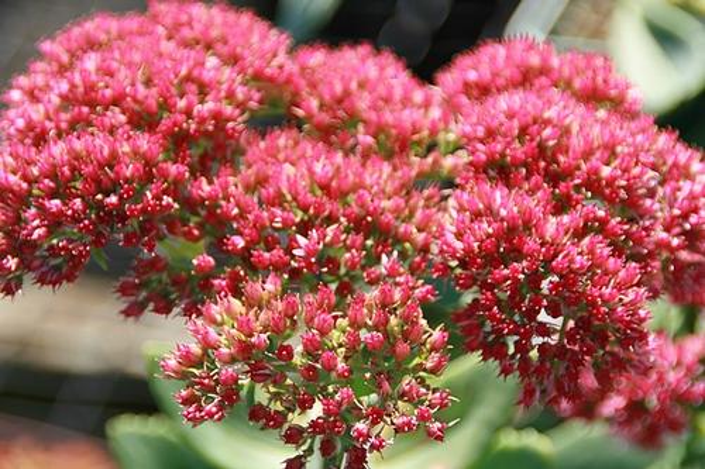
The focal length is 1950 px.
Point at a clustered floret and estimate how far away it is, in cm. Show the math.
Location: (317, 366)
Opposite edges: (165, 358), (447, 392)
Span in pixels = sqrt((447 - 165)^2 + (392 - 358)^2) = 284 px
Real span: about 5.5 cm
Distance from the camera = focal length * real span / span in pixels = 1950 * 5.5 / 284 = 37.8 cm
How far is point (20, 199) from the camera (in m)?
0.398
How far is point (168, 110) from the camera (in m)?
0.411
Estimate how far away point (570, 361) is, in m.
0.383
